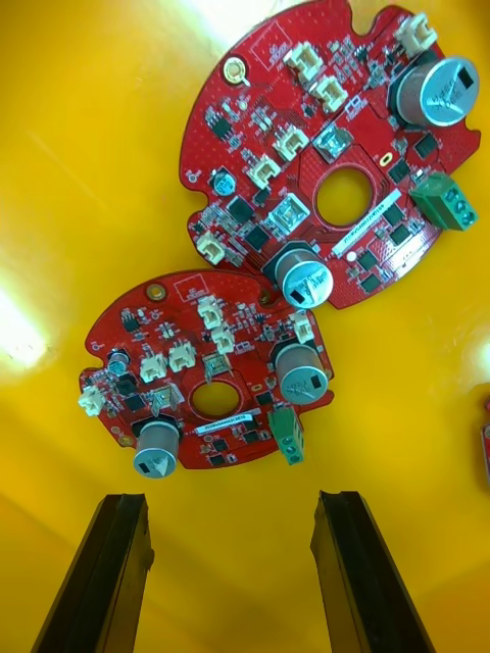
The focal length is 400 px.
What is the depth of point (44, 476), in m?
0.177
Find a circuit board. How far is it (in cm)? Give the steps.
Pixel: (224, 144)
Edge pixels: (201, 90), (417, 184)
Size in the image = √((417 − 201)² + (184 − 90)²) = 236 px
Real size ≈ 7.3 cm
Depth = focal length × real size / size in the image = 400 × 7.3 / 236 = 12.4 cm
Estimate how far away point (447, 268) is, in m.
0.143
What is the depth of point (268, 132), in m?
0.116
